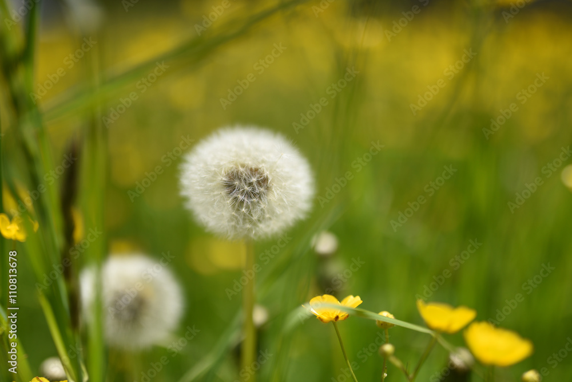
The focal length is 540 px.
width (the dandelion seed at (246,182))	4.3 centimetres
the out-of-focus yellow flower at (496,345) measured length	1.9 centimetres
the out-of-focus yellow flower at (496,345) depth (from camera)	15.2 centimetres
